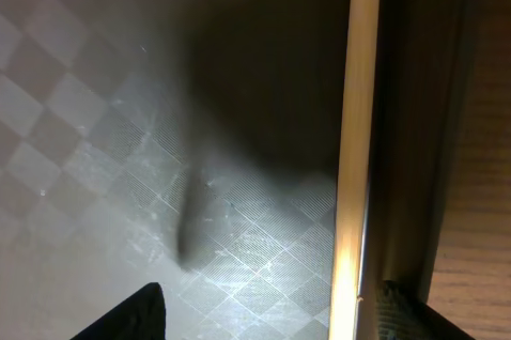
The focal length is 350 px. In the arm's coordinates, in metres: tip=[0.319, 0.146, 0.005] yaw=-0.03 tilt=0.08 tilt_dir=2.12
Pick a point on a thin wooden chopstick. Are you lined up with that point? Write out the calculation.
Thin wooden chopstick: at (356, 154)
Where the gripper would land: (264, 279)
Offset right in the image: about 0.024 m
Offset up in the image: about 0.041 m
Image right, in the arm's axes = (cos(yaw), sin(yaw)) = (cos(-0.03), sin(-0.03)) = (1.000, -0.030)
Image up, in the arm's axes = (-sin(yaw), cos(yaw)) = (0.030, 1.000)
Move = offset right * image right + offset up * image up = 0.024 * (1.000, -0.030) + 0.041 * (0.030, 1.000) = (0.025, 0.040) m
Goal = tip + move = (0.319, 0.146) + (0.025, 0.040) = (0.344, 0.186) m
Length of the move = sqrt(0.025^2 + 0.040^2) = 0.047 m
Lined up (within 0.02 m)? 0.047 >= 0.02, so no
